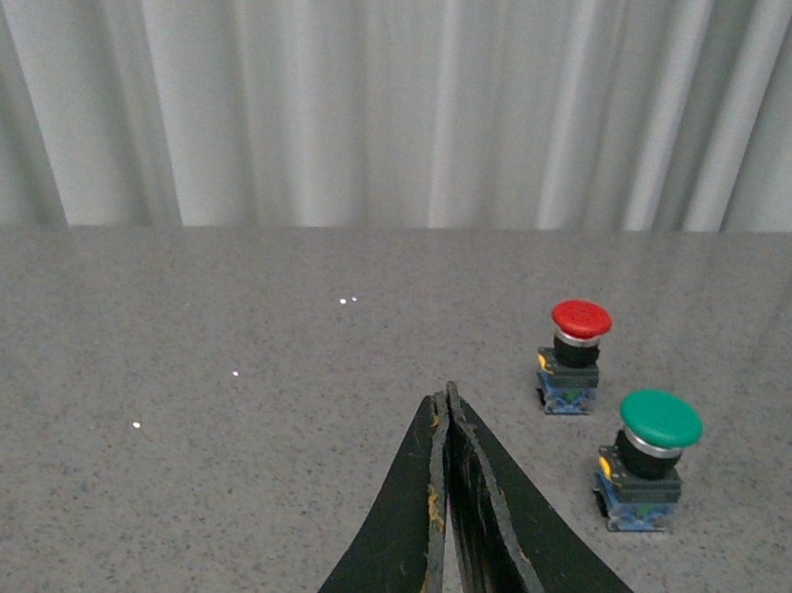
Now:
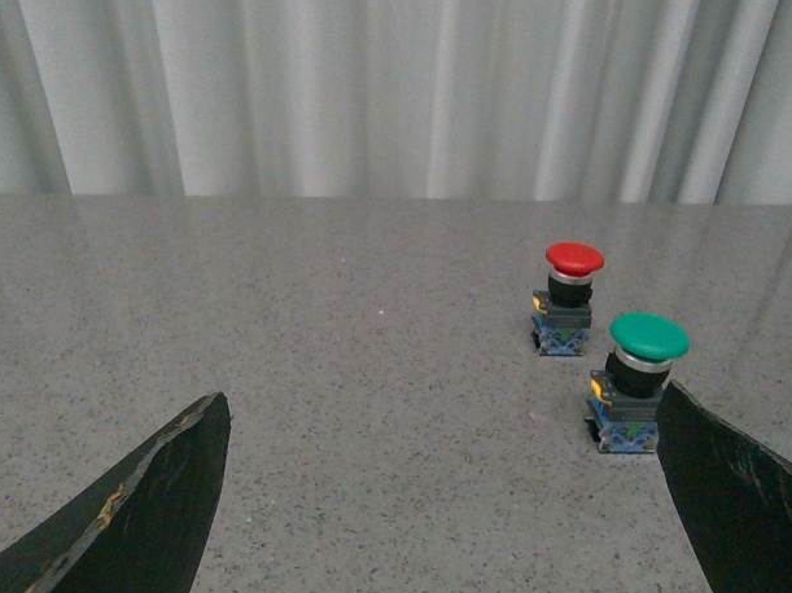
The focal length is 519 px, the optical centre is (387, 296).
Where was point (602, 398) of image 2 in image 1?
[611, 478]
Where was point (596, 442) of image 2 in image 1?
[605, 518]
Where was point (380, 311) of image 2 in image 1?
[381, 362]
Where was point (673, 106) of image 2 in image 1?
[678, 135]
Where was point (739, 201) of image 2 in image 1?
[746, 228]
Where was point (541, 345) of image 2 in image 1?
[546, 403]
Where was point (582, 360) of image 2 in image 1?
[589, 419]
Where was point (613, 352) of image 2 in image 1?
[623, 431]
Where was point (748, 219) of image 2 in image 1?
[755, 249]
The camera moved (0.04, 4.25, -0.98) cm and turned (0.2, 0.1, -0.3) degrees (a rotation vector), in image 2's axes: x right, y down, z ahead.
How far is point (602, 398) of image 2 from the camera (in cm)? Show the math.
In image 1: (611, 478)
Lens distortion: small
Corrected for the turn = (611, 478) rotated by (-0.2, -0.1, 0.3) degrees = (609, 481)
Shift in y = 481 - 398 = 83 px
Pixels from centre = 481 - 296 = 185 px
Depth = (focal length * move down - pixels from centre * move ahead) / shift = (519 * 4.25 - 185 * (-0.98)) / 83 = (2205.75 - (-181.3)) / 83 = 2387.05 / 83 = 28.8 cm
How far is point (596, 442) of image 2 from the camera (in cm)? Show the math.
In image 1: (605, 518)
Lens distortion: small
Corrected for the turn = (605, 518) rotated by (-0.2, -0.1, 0.3) degrees = (603, 521)
Shift in y = 521 - 442 = 79 px
Pixels from centre = 521 - 296 = 225 px
Depth = (focal length * move down - pixels from centre * move ahead) / shift = (519 * 4.25 - 225 * (-0.98)) / 79 = (2205.75 - (-220.5)) / 79 = 2426.25 / 79 = 30.7 cm
